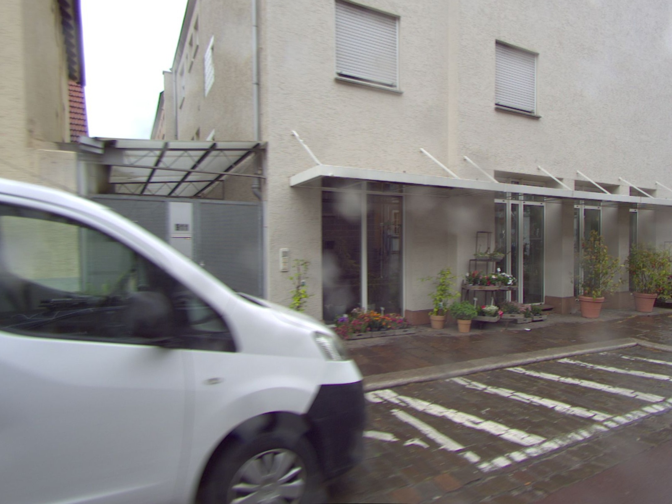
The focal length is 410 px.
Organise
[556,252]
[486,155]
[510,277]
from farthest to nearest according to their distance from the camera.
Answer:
[556,252] → [486,155] → [510,277]

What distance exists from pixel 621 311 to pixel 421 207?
5.50 metres

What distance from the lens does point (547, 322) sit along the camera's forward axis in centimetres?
959

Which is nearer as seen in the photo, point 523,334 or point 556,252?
point 523,334

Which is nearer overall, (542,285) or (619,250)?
(542,285)

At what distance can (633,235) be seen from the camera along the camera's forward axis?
1151 centimetres

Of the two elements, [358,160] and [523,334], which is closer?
[358,160]

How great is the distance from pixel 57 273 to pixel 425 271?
6.66 metres

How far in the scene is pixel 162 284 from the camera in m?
1.96

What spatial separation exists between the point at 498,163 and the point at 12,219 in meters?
8.30

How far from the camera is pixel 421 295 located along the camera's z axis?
7.93 metres

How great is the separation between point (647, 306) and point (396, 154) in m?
7.78

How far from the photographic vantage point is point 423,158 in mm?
7816

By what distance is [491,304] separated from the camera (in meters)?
7.41

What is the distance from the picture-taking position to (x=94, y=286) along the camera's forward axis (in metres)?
1.91

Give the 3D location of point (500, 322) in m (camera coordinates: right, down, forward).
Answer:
(3.08, 1.27, 7.55)

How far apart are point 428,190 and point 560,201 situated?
3.74 metres

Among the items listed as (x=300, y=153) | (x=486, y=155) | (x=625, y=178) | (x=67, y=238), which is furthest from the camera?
(x=625, y=178)

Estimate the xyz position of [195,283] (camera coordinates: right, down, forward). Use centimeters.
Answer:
(-67, 15, 204)

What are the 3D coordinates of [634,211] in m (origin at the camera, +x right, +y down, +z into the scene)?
(8.72, -1.13, 11.47)

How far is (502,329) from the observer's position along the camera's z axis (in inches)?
296

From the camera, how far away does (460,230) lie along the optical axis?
794 centimetres

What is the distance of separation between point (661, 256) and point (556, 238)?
268cm
